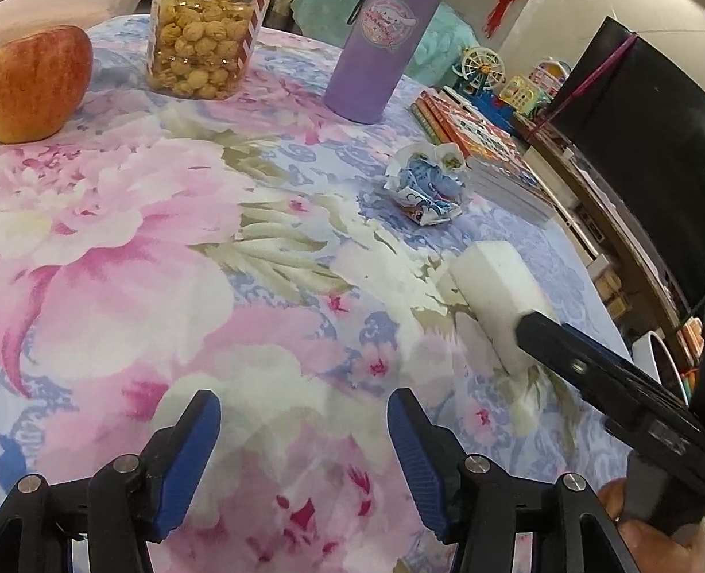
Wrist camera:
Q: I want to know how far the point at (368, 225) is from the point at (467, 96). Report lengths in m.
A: I'd say 1.84 m.
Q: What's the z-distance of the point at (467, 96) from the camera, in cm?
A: Around 165 cm.
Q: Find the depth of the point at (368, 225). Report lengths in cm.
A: 22 cm, roughly.
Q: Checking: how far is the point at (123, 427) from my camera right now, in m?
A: I'd say 0.10 m.
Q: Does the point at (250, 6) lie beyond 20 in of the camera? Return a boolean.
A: false
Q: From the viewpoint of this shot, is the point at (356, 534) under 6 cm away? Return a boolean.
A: false
